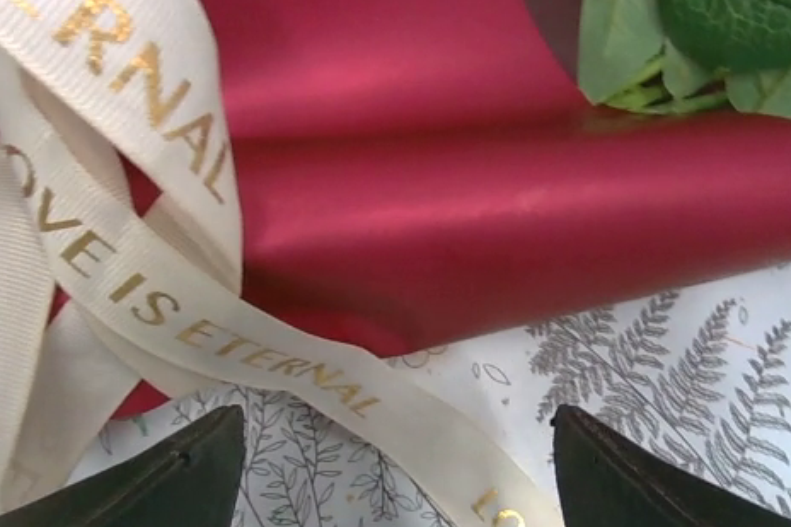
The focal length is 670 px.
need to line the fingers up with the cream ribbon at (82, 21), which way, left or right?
Left
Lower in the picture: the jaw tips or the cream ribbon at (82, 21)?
The jaw tips
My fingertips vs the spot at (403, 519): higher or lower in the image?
Higher
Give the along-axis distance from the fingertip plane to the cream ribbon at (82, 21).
0.8 cm
